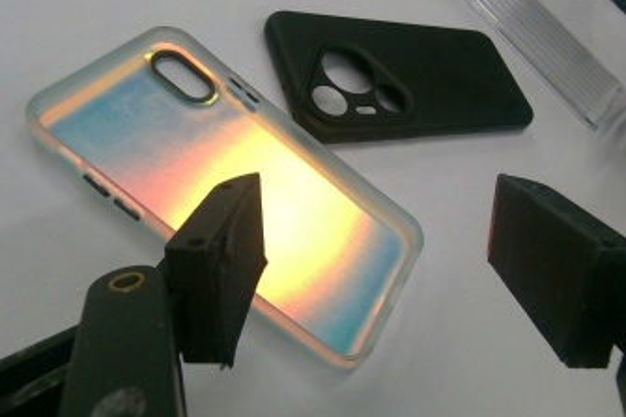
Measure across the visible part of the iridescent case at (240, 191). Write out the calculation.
Actual span ≈ 15.5 cm
Opposite edges: (87, 67), (387, 311)
Span in the image = √((387 − 87)² + (311 − 67)²) = 387 px
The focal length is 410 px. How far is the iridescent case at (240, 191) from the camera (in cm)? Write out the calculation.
Depth = focal length × actual span / span in the image = 410 × 15.5 / 387 = 16.4 cm
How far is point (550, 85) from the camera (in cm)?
30.2
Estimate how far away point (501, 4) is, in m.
0.325
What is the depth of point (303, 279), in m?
0.157
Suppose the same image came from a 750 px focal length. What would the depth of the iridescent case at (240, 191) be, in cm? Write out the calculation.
Depth = focal length × actual span / span in the image = 750 × 15.5 / 387 = 30.0 cm
